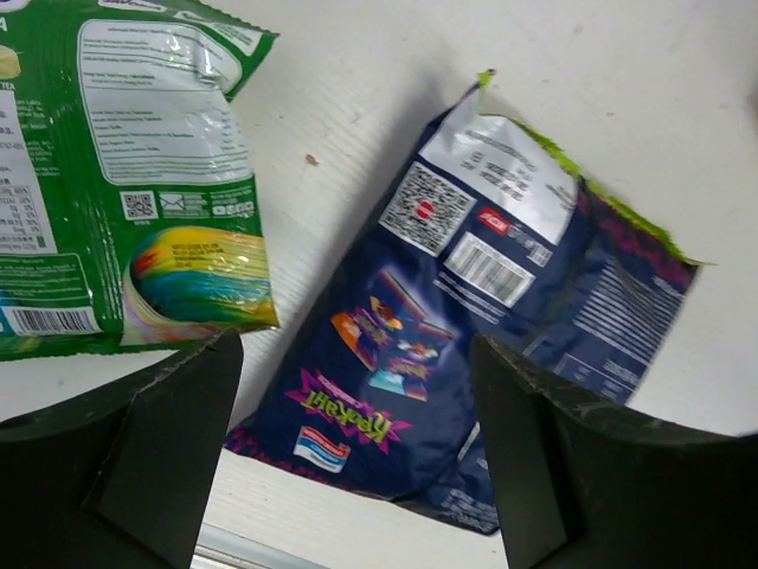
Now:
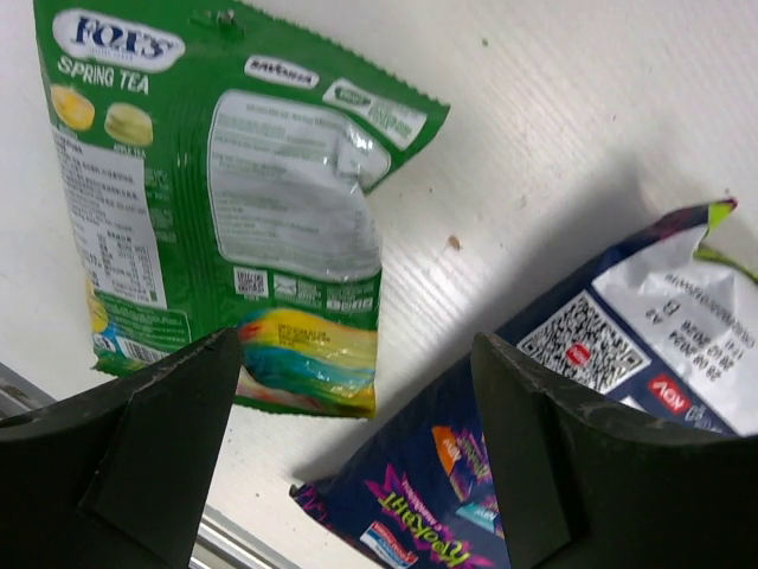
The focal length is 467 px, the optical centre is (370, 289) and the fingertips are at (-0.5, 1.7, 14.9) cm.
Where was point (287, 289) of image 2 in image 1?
[175, 204]
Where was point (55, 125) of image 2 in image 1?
out of view
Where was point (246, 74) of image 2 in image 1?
[102, 6]
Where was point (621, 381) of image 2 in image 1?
[460, 220]
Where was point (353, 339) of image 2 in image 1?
[243, 246]
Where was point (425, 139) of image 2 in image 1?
[264, 50]
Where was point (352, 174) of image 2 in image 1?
[212, 77]
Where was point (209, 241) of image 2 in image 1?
[92, 166]
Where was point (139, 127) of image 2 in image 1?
[4, 61]
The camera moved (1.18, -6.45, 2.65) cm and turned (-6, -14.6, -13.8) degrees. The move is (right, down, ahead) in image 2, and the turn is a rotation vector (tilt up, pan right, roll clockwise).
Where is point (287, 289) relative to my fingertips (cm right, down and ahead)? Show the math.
Same point in image 1: (175, 204)
Lens distortion: small
Without the rotation = (175, 204) rotated by (6, 14.6, 13.8) degrees = (329, 131)
Disparity in y = 131 - 289 = -158 px
Pixels from centre = 131 - 289 = -158 px
Depth = (focal length * move down - pixels from centre * move ahead) / disparity = (467 * (-6.45) - (-158) * 2.65) / (-158) = (-3012.15 - (-418.7)) / (-158) = -2593.45 / (-158) = 16.4 cm
Right of the camera = (x - centre x) * depth / focal length = (287 - 370) * 16.4 / 467 = -2.9 cm
Down from the camera = (y - centre y) * depth / focal length = (289 - 289) * 16.4 / 467 = 0.0 cm
Offset = (right, down, depth) - fingertips = (-2.9, 0.0, 16.4) - (-0.5, 1.7, 14.9) = (-2.4, -1.7, 1.5) cm
Between the fingers? no
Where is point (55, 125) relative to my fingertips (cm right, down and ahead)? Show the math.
Same point in image 1: out of view, so can't triangulate
Depth ≈ 14.7 cm
Right of the camera ≈ -10.1 cm
Down from the camera ≈ -5.2 cm
Offset = (right, down, depth) - fingertips = (-10.1, -5.2, 14.7) - (-0.5, 1.7, 14.9) = (-9.6, -6.9, -0.2) cm
Between the fingers? no
